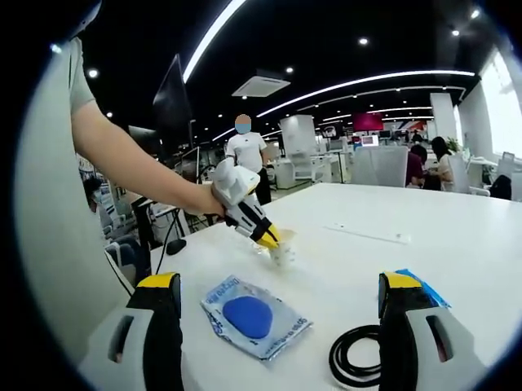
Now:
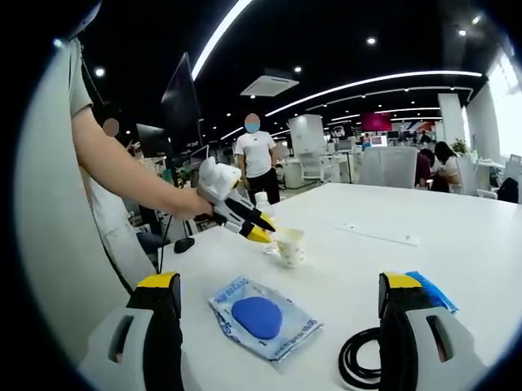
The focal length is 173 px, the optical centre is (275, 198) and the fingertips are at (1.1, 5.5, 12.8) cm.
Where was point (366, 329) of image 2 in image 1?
[357, 327]
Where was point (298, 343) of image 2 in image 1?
[288, 342]
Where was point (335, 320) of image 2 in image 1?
[326, 318]
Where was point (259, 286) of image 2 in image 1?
[250, 286]
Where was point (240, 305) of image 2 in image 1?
[231, 305]
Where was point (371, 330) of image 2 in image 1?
[362, 328]
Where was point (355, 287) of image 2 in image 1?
[347, 285]
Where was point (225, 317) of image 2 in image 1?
[216, 317]
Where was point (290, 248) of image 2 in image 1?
[280, 249]
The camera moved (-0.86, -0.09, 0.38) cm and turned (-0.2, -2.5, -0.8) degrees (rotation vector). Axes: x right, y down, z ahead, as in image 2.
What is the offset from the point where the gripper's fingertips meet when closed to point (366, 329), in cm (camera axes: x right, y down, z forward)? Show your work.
Match in image 1: (357, 327)
Lens distortion: too large to triangulate
Depth by eye ≈ 17.8 cm
Right of the camera ≈ 14.0 cm
Down from the camera ≈ 20.1 cm
From the fingertips = (right, down, depth) - fingertips = (14.0, 20.1, 17.8) - (1.1, 5.5, 12.8) = (12.9, 14.6, 5.0) cm
Between the fingers? no
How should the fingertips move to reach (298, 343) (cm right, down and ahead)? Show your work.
Match in image 1: (288, 342)
Lens distortion: too large to triangulate
Depth by eye ≈ 20.1 cm
Right of the camera ≈ 3.8 cm
Down from the camera ≈ 23.4 cm
From the fingertips = (right, down, depth) - fingertips = (3.8, 23.4, 20.1) - (1.1, 5.5, 12.8) = (2.7, 17.9, 7.3) cm
Between the fingers? no
